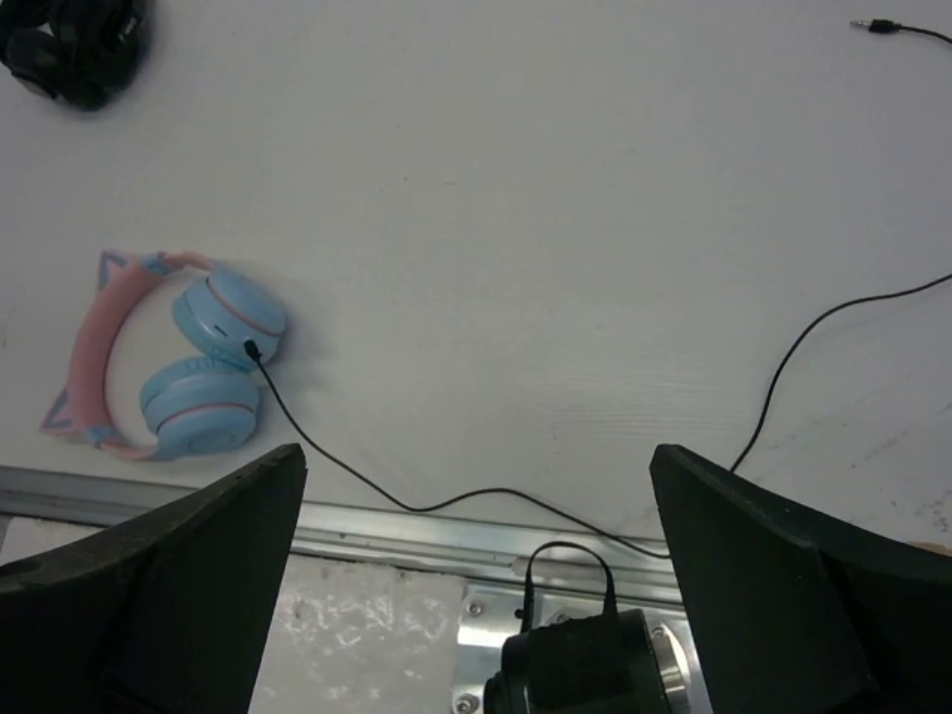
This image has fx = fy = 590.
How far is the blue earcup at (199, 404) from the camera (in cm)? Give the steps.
Real size: about 7.4 cm
Edge pixels: (193, 357), (206, 453)
Apparent size = sqrt((206 - 193)^2 + (453 - 357)^2) = 97 px
Distance from the camera = focal length * real size / apparent size = 590 * 7.4 / 97 = 45.0 cm
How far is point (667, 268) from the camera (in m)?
0.44
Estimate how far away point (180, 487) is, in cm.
48.0
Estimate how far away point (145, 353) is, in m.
0.52
